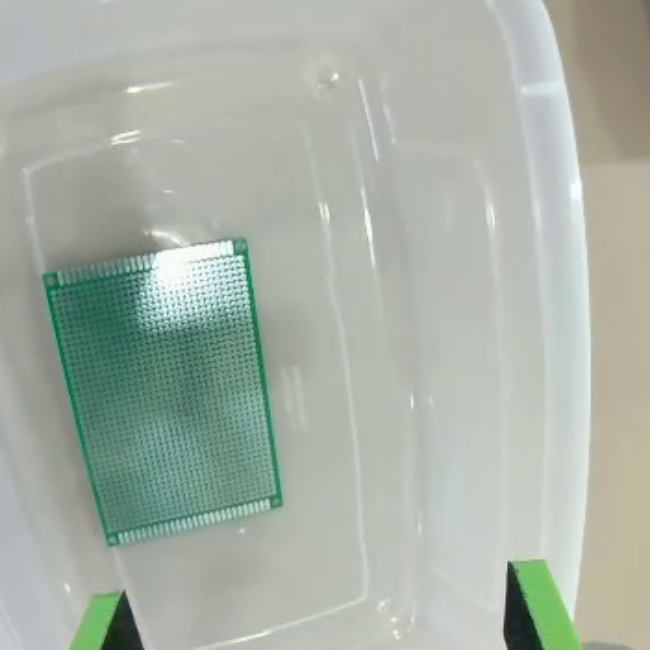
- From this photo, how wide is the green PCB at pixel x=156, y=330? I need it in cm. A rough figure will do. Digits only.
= 8
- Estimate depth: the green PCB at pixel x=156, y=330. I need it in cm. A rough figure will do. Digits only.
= 26
